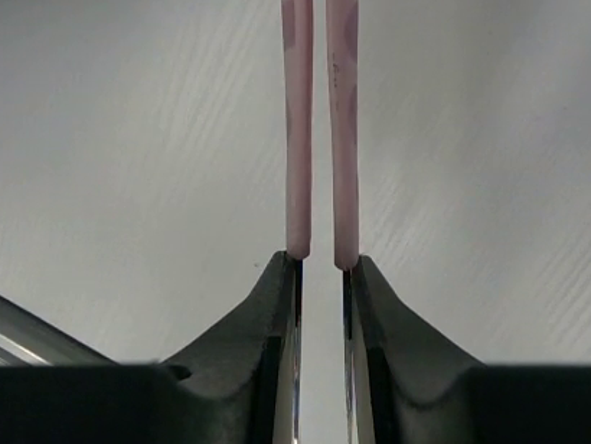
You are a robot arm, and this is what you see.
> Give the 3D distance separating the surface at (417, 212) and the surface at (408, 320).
166 mm
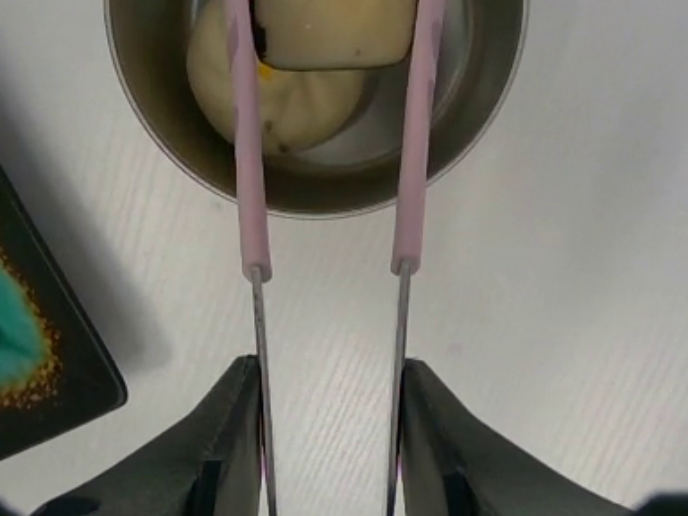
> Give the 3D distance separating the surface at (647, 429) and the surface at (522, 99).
139 mm
